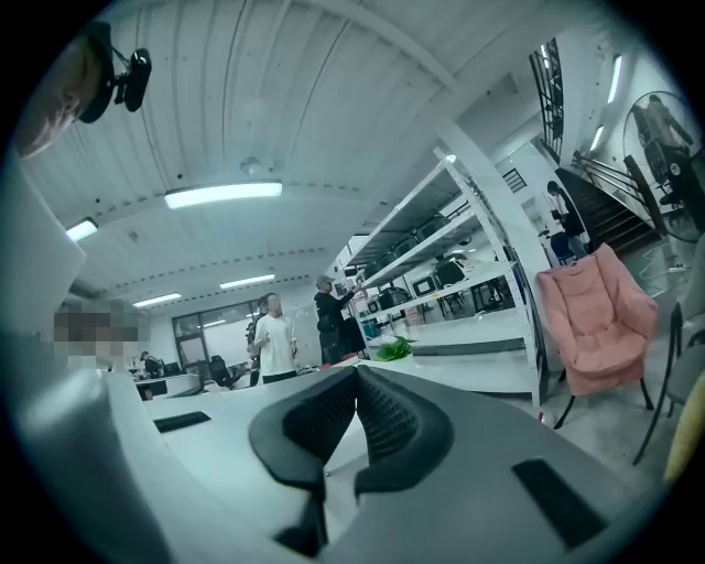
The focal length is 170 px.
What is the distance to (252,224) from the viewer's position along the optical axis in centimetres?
249.9

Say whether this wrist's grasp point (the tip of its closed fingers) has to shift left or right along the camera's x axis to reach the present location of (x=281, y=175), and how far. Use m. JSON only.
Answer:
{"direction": "left", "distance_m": 0.960}

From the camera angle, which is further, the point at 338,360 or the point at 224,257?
the point at 224,257

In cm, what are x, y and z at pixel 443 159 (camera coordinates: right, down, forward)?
(67.8, -97.3, 101.4)

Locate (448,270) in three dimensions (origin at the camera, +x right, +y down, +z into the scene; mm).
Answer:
(781, -126, 1283)

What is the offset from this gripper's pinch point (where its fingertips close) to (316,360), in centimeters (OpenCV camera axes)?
(-120.6, 232.3, 483.1)

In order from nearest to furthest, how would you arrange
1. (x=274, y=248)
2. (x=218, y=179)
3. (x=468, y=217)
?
(x=468, y=217)
(x=218, y=179)
(x=274, y=248)

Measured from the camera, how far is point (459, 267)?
3.894 ft

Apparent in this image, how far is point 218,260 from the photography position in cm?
296.3

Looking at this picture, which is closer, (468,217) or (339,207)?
(468,217)

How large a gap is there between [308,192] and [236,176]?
0.99m

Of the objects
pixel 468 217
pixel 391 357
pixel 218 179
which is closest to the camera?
pixel 391 357

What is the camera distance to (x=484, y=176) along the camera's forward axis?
1139 mm

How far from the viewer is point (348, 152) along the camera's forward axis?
6.143 ft

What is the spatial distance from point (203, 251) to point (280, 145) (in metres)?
2.47

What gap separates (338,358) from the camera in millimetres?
1135

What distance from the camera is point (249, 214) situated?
2.26 m

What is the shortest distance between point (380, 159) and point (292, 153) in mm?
1269

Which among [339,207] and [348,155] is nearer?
[348,155]

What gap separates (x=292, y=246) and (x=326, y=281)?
6.236 ft

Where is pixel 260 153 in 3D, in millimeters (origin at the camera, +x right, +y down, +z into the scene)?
(-1067, -1489, 1442)

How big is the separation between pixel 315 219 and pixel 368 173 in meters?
1.32

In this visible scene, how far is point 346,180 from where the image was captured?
7.714ft

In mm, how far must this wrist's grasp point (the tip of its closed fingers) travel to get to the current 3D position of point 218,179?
2495

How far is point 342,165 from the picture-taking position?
2052mm

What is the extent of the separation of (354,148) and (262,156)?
1145 millimetres

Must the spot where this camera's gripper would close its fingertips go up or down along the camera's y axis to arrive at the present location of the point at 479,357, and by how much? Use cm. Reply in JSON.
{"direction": "down", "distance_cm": 78.3}
